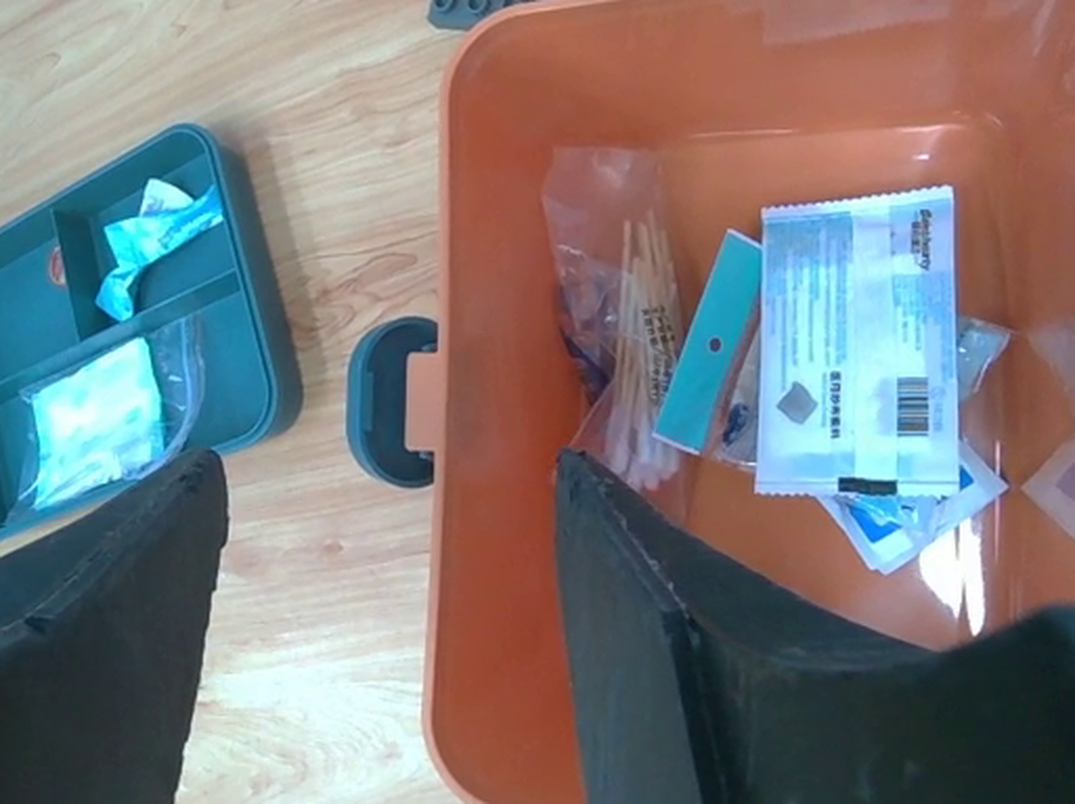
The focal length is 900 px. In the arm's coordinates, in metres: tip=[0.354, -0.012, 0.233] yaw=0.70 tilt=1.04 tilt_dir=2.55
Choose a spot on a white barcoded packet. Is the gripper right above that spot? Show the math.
White barcoded packet: at (860, 340)
Where the gripper would land: (647, 459)
Offset right in the image ~ 0.075 m
Offset up in the image ~ 0.038 m
Image right, in the arm's axes = (cos(yaw), sin(yaw)) = (cos(0.70), sin(0.70)) = (0.765, 0.644)
Image up, in the arm's axes = (-sin(yaw), cos(yaw)) = (-0.644, 0.765)
Move = offset right * image right + offset up * image up = 0.075 * (0.765, 0.644) + 0.038 * (-0.644, 0.765) = (0.033, 0.077) m
Goal = tip + move = (0.354, -0.012) + (0.033, 0.077) = (0.387, 0.065) m
Length of the move = sqrt(0.033**2 + 0.077**2) = 0.084 m
Lined up (within 0.02 m)? 0.084 >= 0.02, so no
